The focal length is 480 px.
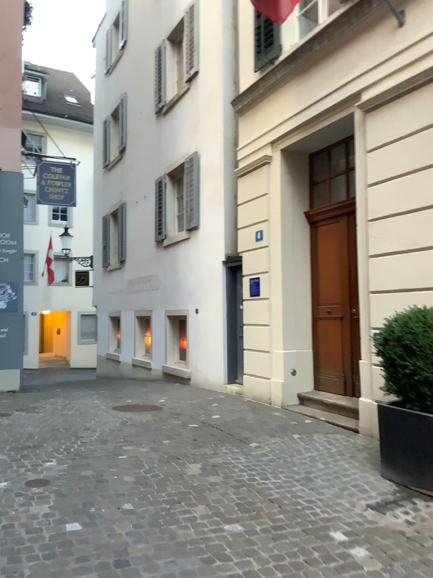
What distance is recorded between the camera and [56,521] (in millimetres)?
2875

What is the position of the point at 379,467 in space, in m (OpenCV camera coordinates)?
(1.40, 1.59, 4.13)

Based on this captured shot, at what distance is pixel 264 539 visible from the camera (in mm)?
2830

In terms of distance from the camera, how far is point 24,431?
497cm

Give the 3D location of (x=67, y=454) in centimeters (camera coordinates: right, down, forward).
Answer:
(-129, 150, 420)

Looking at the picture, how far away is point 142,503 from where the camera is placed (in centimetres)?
323

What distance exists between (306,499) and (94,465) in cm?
172

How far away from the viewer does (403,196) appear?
4.70 meters

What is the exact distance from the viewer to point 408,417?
367 cm

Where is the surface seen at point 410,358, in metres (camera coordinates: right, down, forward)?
(1.50, 0.59, 3.71)

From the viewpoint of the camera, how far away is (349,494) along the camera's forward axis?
359 cm

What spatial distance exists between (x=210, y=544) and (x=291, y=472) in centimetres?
146

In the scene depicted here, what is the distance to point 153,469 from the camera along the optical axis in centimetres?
393

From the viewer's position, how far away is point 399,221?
4.76 metres
